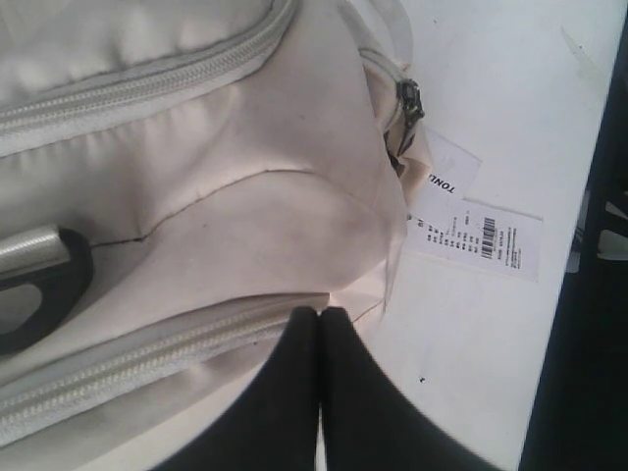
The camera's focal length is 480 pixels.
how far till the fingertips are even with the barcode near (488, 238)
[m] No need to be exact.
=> Estimated 0.22 m.
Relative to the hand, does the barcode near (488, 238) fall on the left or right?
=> Right, I think.
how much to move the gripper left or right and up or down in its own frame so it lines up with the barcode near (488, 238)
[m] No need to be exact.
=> Shift 0.13 m right and 0.07 m down.
